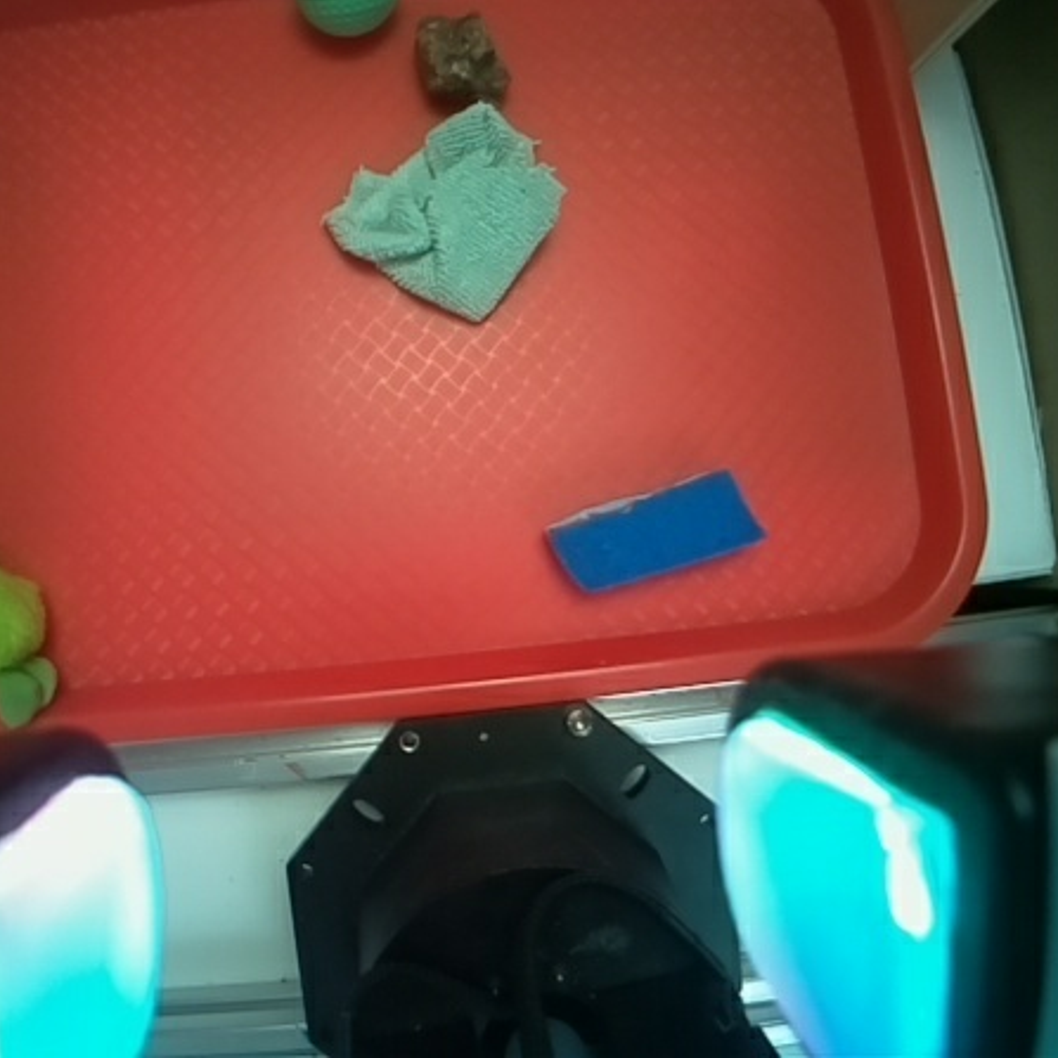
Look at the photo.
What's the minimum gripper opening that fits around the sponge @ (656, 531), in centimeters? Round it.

3

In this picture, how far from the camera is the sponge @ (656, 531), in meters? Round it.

0.26

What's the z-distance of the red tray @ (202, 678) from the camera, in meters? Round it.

0.28

